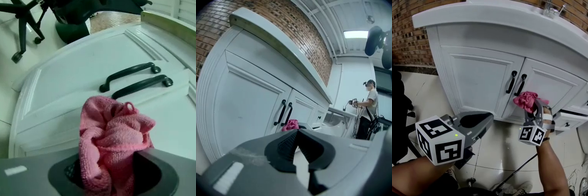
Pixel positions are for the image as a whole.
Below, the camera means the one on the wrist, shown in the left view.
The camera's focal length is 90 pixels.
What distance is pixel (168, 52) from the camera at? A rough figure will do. 16 cm
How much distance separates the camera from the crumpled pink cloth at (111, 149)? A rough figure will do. 7 cm
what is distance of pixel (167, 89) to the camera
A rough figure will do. 11 cm
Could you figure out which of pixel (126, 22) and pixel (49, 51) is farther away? Pixel (126, 22)
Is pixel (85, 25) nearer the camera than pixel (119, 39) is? No
